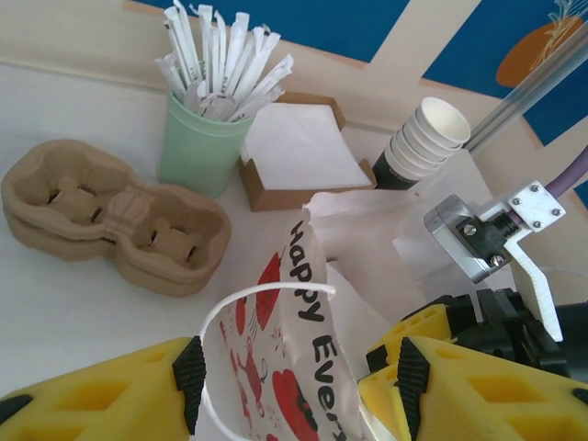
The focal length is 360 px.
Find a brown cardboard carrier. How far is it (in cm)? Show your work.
Location: (78, 206)
Endpoints: (98, 255), (131, 168)
Apparent span = sqrt((131 - 98)^2 + (255 - 168)^2) = 93 px
Physical span ≈ 9.8 cm
Depth = focal length * physical span / apparent span = 360 * 9.8 / 93 = 37.9 cm
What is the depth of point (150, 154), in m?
0.525
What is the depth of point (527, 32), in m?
0.672
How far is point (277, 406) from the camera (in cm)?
26.3
